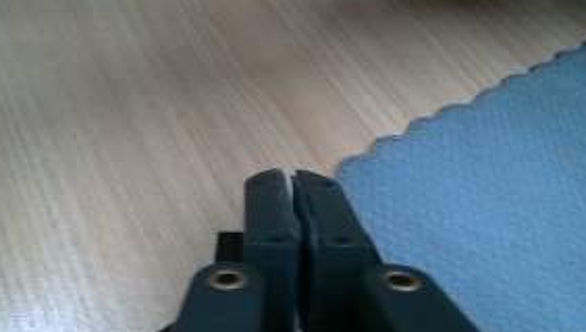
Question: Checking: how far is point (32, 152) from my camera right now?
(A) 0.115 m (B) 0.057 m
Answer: (A)

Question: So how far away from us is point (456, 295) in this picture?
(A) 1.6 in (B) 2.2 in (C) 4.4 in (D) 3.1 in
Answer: (C)

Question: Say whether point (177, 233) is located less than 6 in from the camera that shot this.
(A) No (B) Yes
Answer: (B)

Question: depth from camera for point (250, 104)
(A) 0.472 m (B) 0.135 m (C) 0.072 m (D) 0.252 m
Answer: (B)

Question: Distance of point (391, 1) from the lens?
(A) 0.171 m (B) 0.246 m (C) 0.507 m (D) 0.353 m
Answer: (A)

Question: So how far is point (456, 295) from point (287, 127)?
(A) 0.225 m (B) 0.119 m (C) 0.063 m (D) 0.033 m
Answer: (C)

